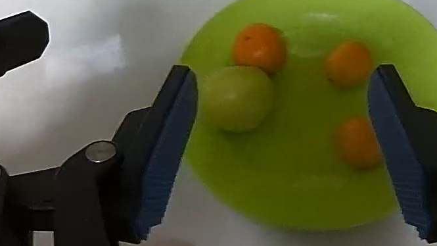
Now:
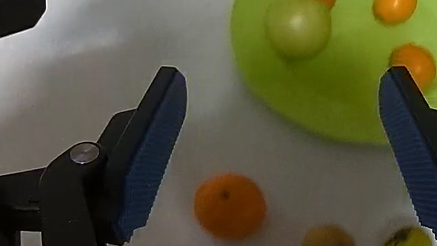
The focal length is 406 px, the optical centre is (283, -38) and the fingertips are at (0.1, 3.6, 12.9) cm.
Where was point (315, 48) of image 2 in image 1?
[258, 121]
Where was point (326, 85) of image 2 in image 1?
[270, 162]
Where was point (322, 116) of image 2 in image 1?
[261, 198]
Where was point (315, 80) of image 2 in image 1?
[257, 156]
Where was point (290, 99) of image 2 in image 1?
[227, 179]
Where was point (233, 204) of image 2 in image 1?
out of view
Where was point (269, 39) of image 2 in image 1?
[207, 113]
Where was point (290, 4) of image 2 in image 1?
[229, 75]
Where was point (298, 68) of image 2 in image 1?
[240, 142]
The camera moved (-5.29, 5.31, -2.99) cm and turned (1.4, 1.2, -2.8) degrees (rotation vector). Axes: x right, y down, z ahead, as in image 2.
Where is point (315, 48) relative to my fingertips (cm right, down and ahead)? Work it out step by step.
Match in image 1: (258, 121)
Lens distortion: too large to triangulate
Depth ≈ 28.8 cm
Right of the camera ≈ 2.4 cm
Down from the camera ≈ 6.2 cm
Offset = (right, down, depth) − fingertips = (2.4, 6.2, 28.8) − (0.1, 3.6, 12.9) = (2.3, 2.6, 15.9) cm
Would closing now pinch that exact spot? no
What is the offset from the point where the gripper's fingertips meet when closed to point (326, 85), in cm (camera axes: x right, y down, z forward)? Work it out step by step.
Match in image 1: (270, 162)
Lens distortion: too large to triangulate
Depth ≈ 28.2 cm
Right of the camera ≈ 3.2 cm
Down from the camera ≈ 8.9 cm
Offset = (right, down, depth) − fingertips = (3.2, 8.9, 28.2) − (0.1, 3.6, 12.9) = (3.1, 5.3, 15.3) cm
Would closing now pinch that exact spot? no
